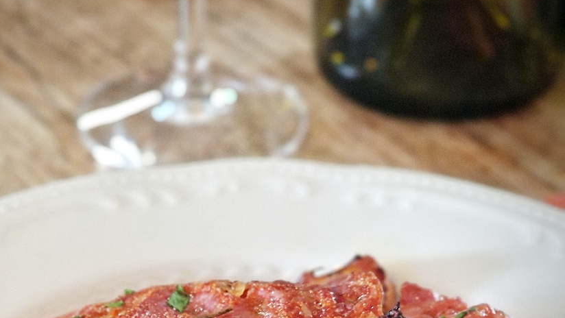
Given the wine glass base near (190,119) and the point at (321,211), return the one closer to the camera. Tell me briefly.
The point at (321,211) is nearer.

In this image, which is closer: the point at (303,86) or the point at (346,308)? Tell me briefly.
The point at (346,308) sits closer.

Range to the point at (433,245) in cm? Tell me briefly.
I'd say 42 centimetres.

